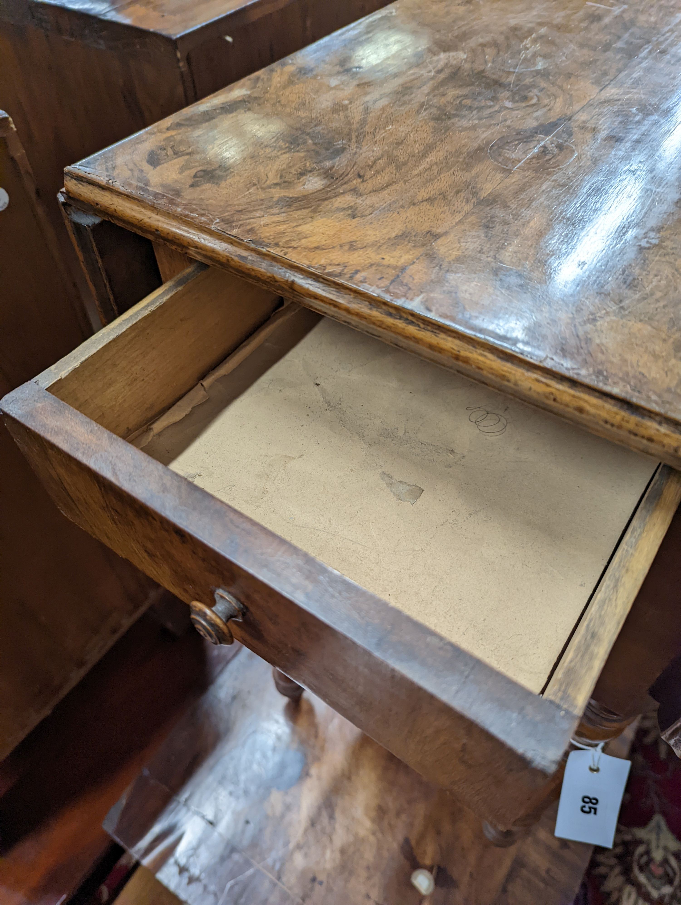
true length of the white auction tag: 8.2 centimetres
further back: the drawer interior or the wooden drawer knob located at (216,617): the drawer interior
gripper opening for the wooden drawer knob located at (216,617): 2.7 centimetres
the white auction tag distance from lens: 69.7 centimetres
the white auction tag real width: 5.2 centimetres
